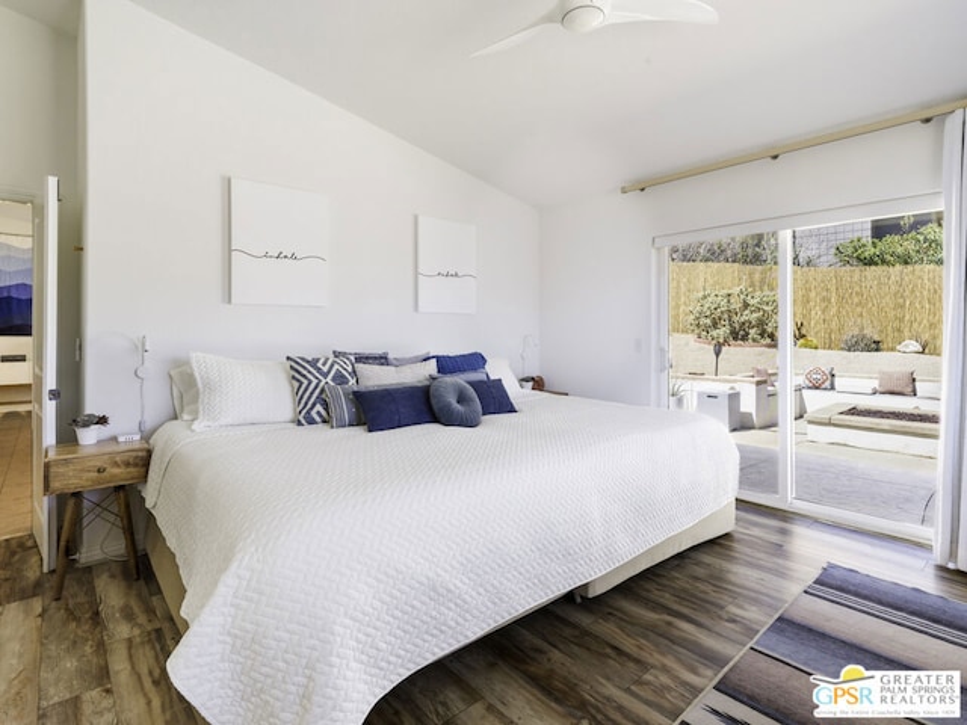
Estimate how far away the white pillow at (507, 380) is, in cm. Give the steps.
Endpoints: (493, 357), (515, 400)
True size: about 36.4 cm
Apparent size = sqrt((515 - 493)^2 + (400 - 357)^2) = 48 px
Focal length: about 500 px
Distance = focal length * true size / apparent size = 500 * 36.4 / 48 = 379.2 cm
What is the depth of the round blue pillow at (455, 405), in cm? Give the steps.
Endpoints: (430, 402), (480, 403)
True size: about 26.8 cm
Apparent size = sqrt((480 - 430)^2 + (403 - 402)^2) = 50 px
Distance = focal length * true size / apparent size = 500 * 26.8 / 50 = 268.0 cm
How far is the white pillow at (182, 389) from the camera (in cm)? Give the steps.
Endpoints: (181, 364), (188, 421)
True size: about 32.4 cm
Apparent size = sqrt((188 - 181)^2 + (421 - 364)^2) = 57 px
Distance = focal length * true size / apparent size = 500 * 32.4 / 57 = 284.2 cm
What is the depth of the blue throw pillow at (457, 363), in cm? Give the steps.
Endpoints: (436, 365), (486, 360)
True size: about 35.6 cm
Apparent size = sqrt((486 - 436)^2 + (365 - 360)^2) = 50 px
Distance = focal length * true size / apparent size = 500 * 35.6 / 50 = 356.0 cm
